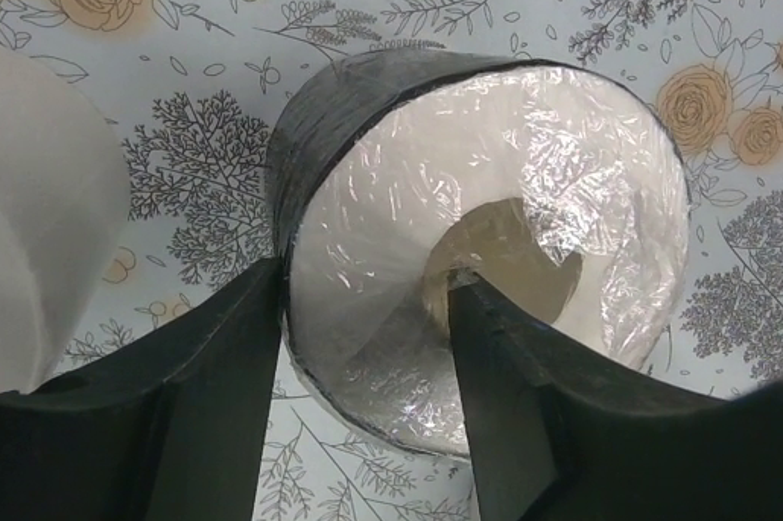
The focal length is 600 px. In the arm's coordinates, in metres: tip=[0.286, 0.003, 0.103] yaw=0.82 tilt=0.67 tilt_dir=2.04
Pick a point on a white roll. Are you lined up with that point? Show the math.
White roll: pixel (11, 172)
Going straight down, the gripper lands at: (364, 276)
Gap right in the picture ~ -0.075 m
Gap up in the picture ~ 0.031 m
Picture right, in the arm's axes = (cos(yaw), sin(yaw)) = (cos(0.82), sin(0.82)) = (0.682, 0.731)
Picture up, in the arm's axes = (-sin(yaw), cos(yaw)) = (-0.731, 0.682)
Move = gap right * picture right + gap up * picture up = -0.075 * (0.682, 0.731) + 0.031 * (-0.731, 0.682) = (-0.074, -0.034) m
New position = tip + move = (0.286, 0.003) + (-0.074, -0.034) = (0.212, -0.031) m
Distance to move = sqrt((-0.074)**2 + (-0.034)**2) = 0.081 m
Lined up (within 0.02 m)? 0.081 >= 0.02, so no
